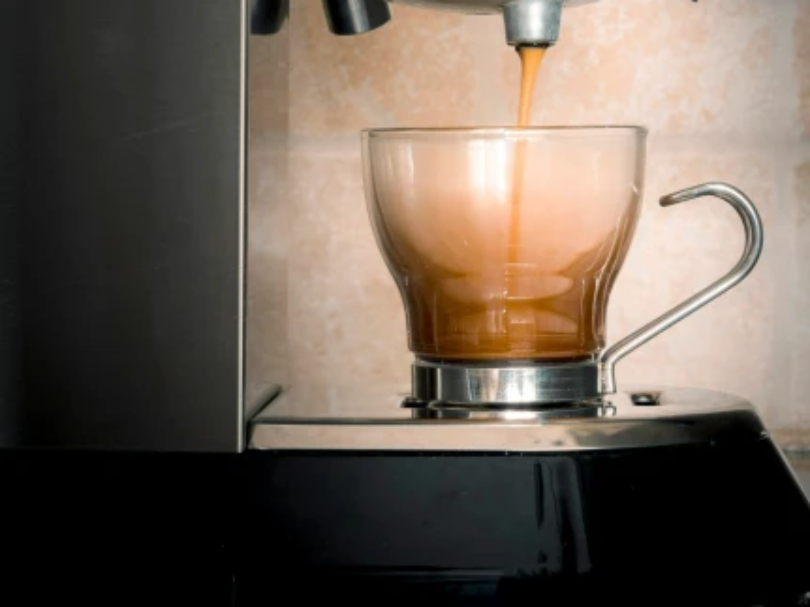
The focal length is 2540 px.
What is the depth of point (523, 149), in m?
0.611
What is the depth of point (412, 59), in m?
0.797
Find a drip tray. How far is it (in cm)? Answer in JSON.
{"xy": [504, 425], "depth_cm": 57.7}
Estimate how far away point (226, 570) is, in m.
0.565
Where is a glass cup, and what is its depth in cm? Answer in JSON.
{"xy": [517, 237], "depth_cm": 61.7}
